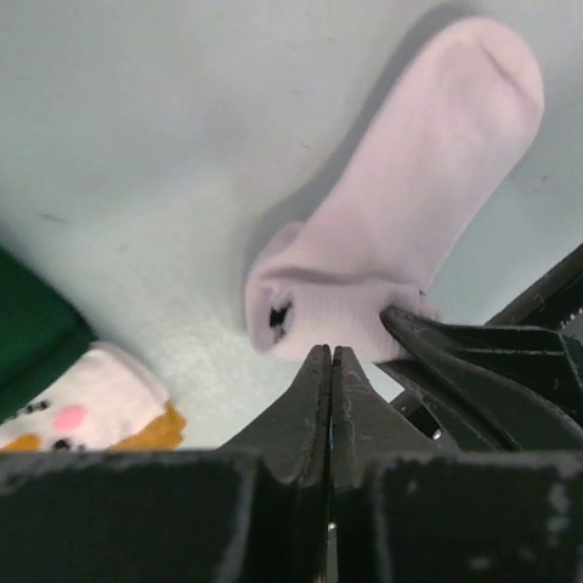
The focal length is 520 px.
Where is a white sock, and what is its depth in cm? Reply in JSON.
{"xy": [347, 264], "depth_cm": 23.8}
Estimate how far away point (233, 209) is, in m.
0.218
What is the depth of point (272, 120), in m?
0.215
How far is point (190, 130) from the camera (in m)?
0.202
